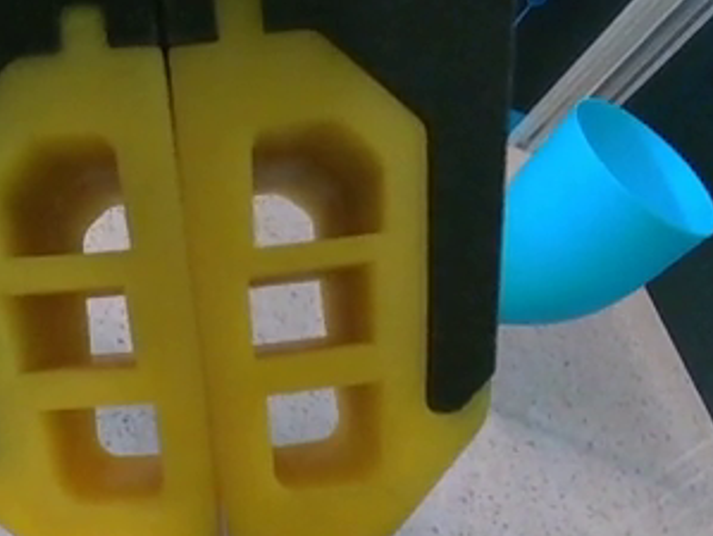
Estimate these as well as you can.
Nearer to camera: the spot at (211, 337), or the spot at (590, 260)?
Closer: the spot at (211, 337)
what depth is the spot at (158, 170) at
0.073m, roughly.
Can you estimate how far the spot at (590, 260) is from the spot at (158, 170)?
Roughly 0.370m in a straight line.
